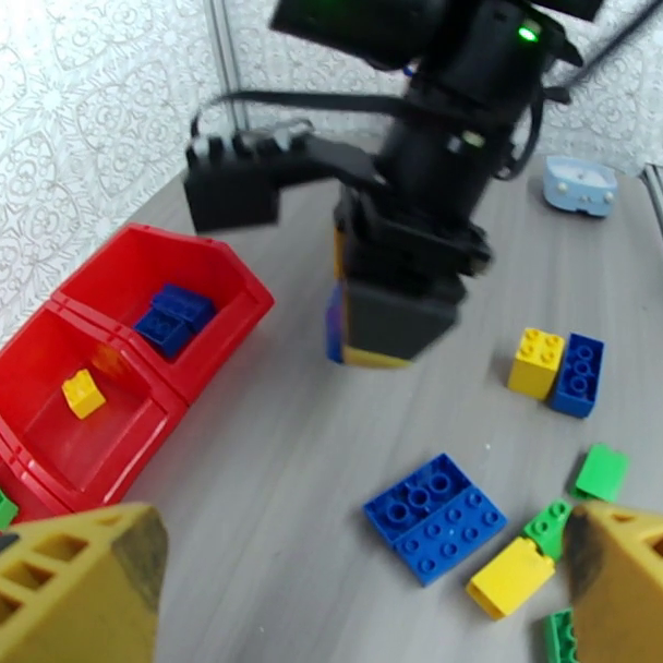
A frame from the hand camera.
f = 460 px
gripper approach distance the yellow brick located at (510,578) (meters)	0.061
the red tray located at (110,291) depth along approach from fingertips (meters)	0.321
the yellow brick located at (510,578) L-R distance from jaws (meters; positive means right)	0.085
gripper tip distance to the blue brick located at (432,516) (meters)	0.180
